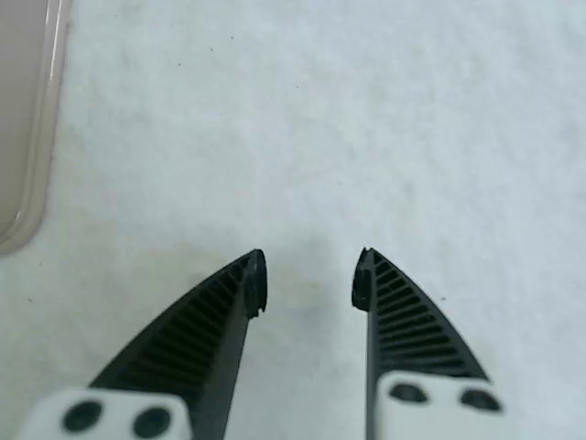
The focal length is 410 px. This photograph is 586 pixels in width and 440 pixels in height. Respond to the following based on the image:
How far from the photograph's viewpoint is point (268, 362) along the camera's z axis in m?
0.188

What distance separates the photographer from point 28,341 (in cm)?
17.9

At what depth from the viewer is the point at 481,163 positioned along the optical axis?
209 millimetres

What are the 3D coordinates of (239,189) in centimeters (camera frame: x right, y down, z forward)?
(-3.0, -1.5, 19.7)

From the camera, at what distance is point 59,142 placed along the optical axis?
7.58 inches

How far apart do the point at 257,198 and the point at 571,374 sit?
0.573 ft

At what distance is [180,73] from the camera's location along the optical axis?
7.89 inches

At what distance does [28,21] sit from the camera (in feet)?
0.590

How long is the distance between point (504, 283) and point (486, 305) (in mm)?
14

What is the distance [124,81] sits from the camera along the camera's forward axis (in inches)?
7.81

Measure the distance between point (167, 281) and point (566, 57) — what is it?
234 mm

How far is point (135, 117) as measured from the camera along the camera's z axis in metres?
0.196

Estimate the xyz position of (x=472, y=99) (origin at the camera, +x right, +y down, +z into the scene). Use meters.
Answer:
(0.088, -0.062, 0.213)

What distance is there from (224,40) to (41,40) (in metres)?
0.081

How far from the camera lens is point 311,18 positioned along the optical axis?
209 mm

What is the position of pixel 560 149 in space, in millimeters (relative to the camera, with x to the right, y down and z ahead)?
(133, -36, 212)

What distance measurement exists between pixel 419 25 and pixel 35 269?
21.9 cm

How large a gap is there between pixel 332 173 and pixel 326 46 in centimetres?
6.5
